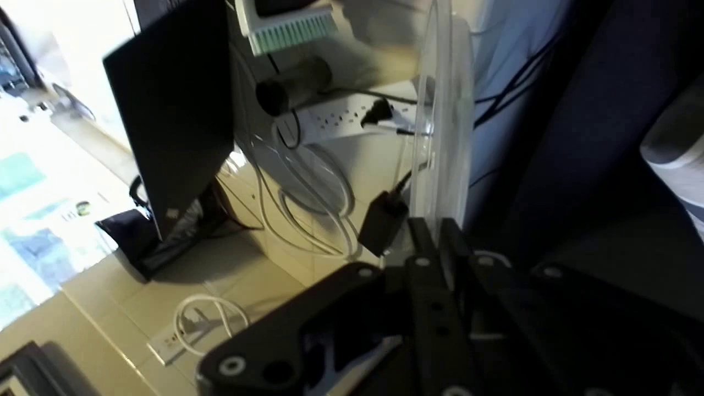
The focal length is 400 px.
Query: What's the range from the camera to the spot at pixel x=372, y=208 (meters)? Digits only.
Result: 0.562
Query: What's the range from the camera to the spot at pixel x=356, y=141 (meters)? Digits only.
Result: 0.552
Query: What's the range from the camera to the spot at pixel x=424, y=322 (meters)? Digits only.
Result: 0.091
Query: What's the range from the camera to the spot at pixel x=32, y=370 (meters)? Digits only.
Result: 0.761
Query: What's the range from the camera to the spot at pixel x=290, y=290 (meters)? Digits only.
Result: 0.942
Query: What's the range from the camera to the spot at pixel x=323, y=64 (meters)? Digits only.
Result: 0.509
